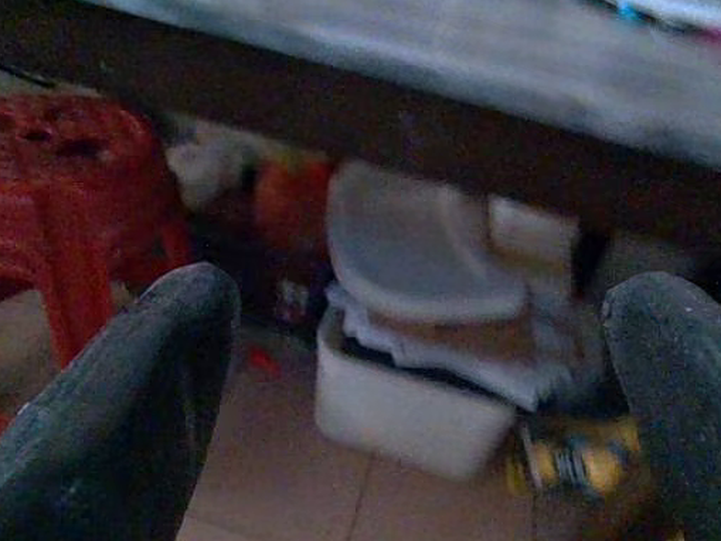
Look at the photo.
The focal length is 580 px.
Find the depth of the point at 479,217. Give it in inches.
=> 38.2
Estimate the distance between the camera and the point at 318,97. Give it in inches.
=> 15.9
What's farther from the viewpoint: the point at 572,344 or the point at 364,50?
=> point at 572,344
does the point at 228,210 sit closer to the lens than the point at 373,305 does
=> No.
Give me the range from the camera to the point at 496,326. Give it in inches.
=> 32.6
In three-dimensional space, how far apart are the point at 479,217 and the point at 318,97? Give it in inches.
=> 24.1
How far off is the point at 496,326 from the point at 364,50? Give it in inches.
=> 21.8
